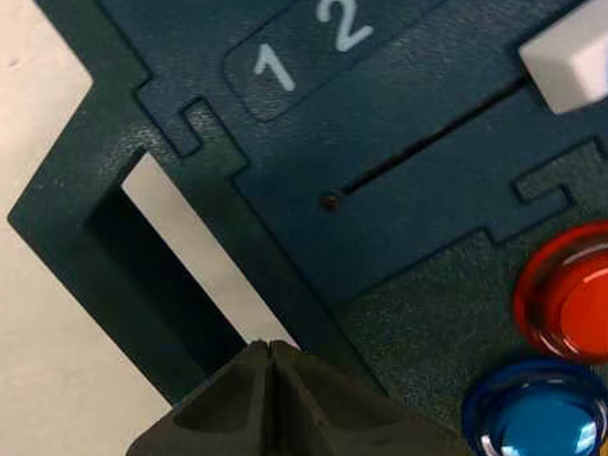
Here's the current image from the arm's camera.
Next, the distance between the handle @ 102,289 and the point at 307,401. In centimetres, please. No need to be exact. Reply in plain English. I'd say 6 cm.
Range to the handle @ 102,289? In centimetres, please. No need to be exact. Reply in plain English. The camera is 13 cm from the handle @ 102,289.
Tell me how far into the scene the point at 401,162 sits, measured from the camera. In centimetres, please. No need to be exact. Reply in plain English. Roughly 12 cm.
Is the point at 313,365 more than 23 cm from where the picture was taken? no
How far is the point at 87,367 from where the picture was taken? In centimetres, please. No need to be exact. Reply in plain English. Close to 24 cm.
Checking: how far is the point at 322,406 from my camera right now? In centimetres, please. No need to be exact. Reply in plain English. It's 10 cm away.
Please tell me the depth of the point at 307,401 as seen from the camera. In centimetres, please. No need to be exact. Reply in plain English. It's about 10 cm away.
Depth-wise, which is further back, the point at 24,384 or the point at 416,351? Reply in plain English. I think the point at 24,384.
